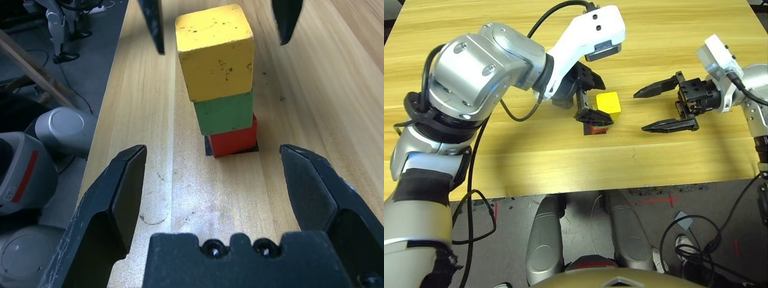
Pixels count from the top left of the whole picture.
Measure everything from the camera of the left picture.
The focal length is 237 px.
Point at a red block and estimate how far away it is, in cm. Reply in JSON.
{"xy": [234, 138], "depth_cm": 20.3}
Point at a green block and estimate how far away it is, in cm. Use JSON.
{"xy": [225, 113], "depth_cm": 17.0}
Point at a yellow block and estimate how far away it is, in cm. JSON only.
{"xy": [215, 50], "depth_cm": 12.8}
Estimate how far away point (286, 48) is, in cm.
28.8
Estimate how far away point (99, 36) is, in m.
2.067
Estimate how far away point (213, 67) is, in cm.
13.6
